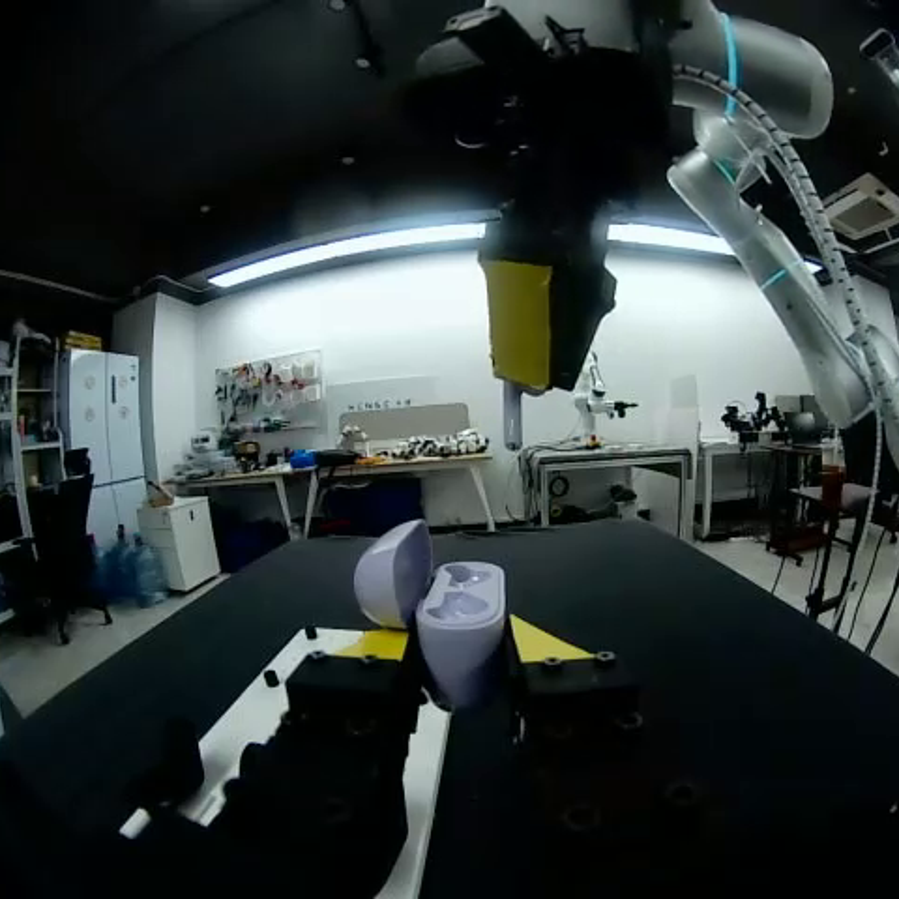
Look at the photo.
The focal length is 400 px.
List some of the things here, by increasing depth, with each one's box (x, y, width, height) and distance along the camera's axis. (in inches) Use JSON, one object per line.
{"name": "white rectangular board", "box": [120, 627, 330, 272], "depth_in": 8.3}
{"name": "blue water bottle", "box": [133, 534, 34, 73], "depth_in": 74.8}
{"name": "white cabinet", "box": [137, 496, 82, 94], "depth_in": 82.9}
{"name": "white workbench", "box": [530, 444, 163, 95], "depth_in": 89.4}
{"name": "white workbench", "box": [699, 438, 69, 101], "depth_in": 100.9}
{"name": "white workbench", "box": [172, 468, 135, 66], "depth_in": 101.0}
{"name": "white workbench", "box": [303, 453, 193, 83], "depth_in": 108.5}
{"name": "tool pegboard", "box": [215, 350, 109, 85], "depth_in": 123.1}

